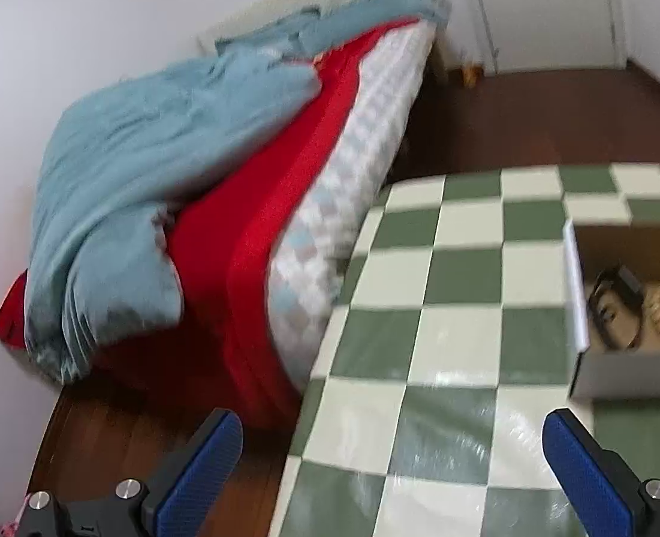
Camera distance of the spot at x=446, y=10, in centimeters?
About 168.4 cm.
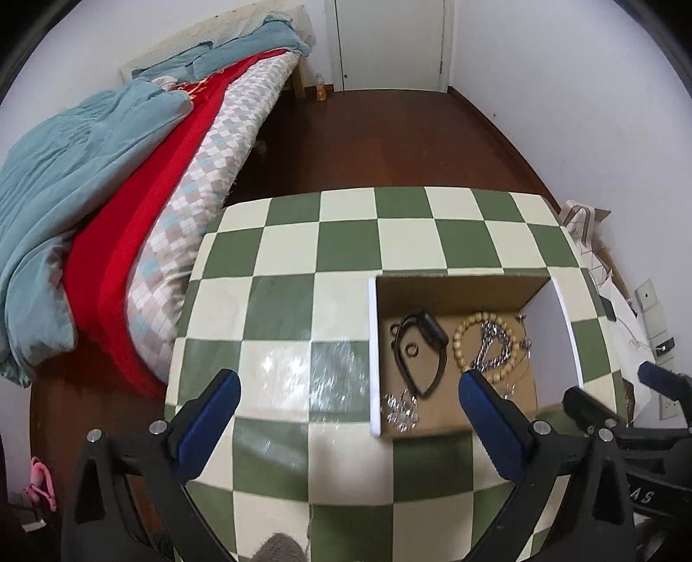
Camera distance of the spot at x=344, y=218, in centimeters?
About 33.9 cm.
